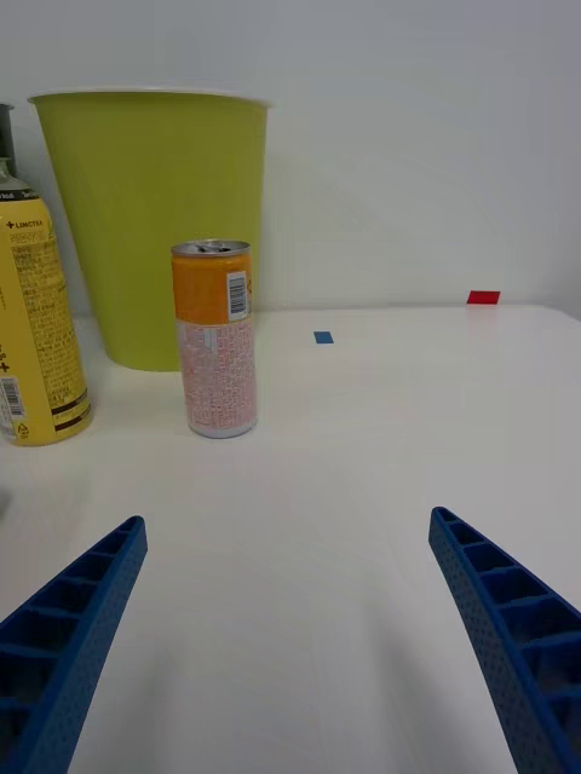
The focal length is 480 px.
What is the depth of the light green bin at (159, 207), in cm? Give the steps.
Physical size ≈ 22.8 cm
Opposite edges: (148, 92), (148, 370)
Size in pixels = 370 - 92 = 278 px
Distance from the camera = focal length × physical size / size in pixels = 480 × 22.8 / 278 = 39.4 cm
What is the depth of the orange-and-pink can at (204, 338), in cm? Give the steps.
Physical size ≈ 5.0 cm
Opposite edges: (177, 340), (252, 337)
Size in pixels = √((252 - 177)² + (340 - 337)²) = 75 px
Distance from the camera = focal length × physical size / size in pixels = 480 × 5.0 / 75 = 32.0 cm
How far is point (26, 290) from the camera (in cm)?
29.0
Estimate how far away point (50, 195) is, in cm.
52.3
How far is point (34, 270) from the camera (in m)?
0.29
